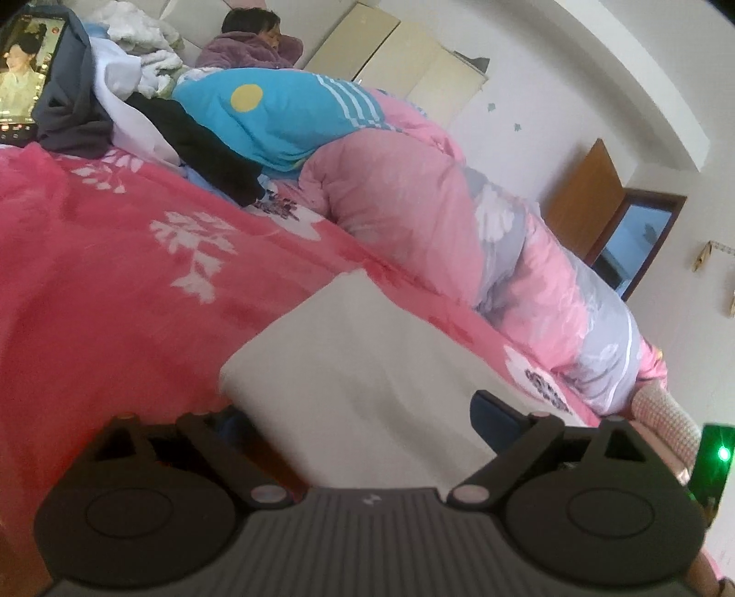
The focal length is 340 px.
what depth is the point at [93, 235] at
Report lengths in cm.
About 14.1 centimeters
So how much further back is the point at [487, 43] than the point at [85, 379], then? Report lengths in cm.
About 186.0 centimeters
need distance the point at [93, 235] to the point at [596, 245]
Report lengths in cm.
About 320.7 centimeters
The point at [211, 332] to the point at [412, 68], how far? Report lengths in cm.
About 228.2 centimeters
